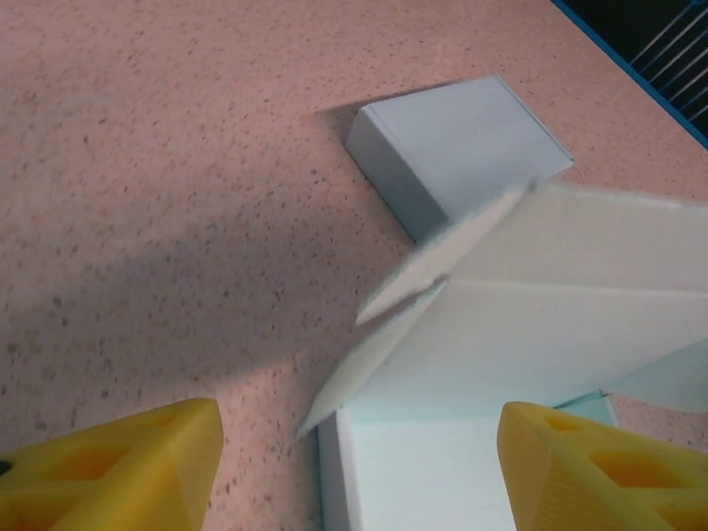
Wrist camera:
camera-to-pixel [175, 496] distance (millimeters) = 72
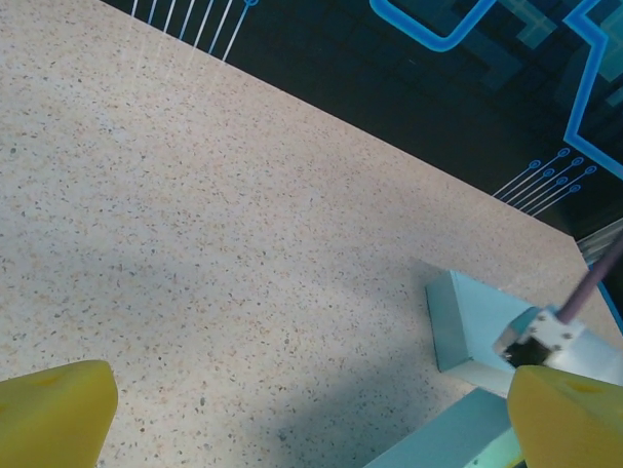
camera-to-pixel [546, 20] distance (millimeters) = 474
